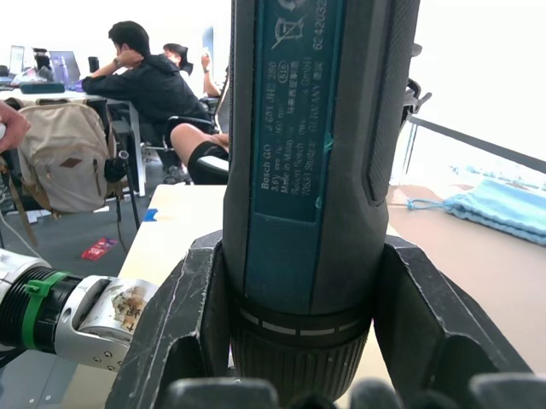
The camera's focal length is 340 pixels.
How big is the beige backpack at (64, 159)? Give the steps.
Real span ≈ 39.9 cm
Edge pixels: (60, 104), (68, 213)
Span in pixels = √((68 - 60)² + (213 - 104)²) = 109 px
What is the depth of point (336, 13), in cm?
5.5
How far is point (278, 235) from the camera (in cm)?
6.7
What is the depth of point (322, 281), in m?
0.069
